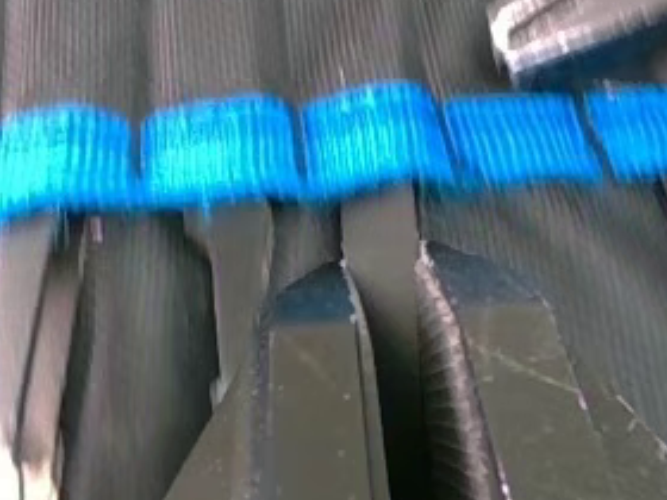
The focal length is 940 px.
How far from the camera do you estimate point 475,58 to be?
11.7cm

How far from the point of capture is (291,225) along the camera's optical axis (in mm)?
109

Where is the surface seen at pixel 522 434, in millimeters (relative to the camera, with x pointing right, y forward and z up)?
(13, 64, -12)

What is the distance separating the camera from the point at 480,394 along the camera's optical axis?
0.219 feet

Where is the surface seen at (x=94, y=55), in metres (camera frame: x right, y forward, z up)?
(-0.030, 0.115, 0.024)

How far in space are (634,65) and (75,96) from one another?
0.07 m

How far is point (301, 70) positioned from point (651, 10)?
0.04 m

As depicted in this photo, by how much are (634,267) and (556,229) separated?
0.01 m

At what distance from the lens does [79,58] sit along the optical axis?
114mm

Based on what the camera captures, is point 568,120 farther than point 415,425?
Yes

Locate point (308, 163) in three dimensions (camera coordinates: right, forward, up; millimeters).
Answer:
(-3, 110, 10)

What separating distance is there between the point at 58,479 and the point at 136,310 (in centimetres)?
1.9

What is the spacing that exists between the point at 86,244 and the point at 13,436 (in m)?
0.02

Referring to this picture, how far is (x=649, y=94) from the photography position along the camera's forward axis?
0.389 feet

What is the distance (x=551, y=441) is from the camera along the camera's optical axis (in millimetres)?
64

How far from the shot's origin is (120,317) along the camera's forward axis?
10.4cm

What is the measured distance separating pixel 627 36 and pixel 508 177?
0.02 metres

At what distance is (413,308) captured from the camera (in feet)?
0.30

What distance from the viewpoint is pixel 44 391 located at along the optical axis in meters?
0.10
